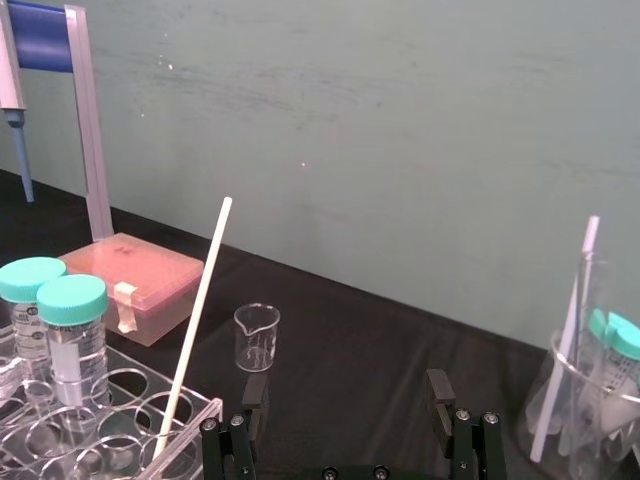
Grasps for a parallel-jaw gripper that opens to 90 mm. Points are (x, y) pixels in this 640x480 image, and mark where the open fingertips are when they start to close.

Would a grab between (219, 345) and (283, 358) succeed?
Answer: Yes

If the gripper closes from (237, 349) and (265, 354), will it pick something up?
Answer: No

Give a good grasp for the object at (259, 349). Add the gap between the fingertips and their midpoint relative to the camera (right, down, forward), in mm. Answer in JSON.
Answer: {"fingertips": [[221, 341], [288, 343]], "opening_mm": 60, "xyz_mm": [-62, 87, 356]}

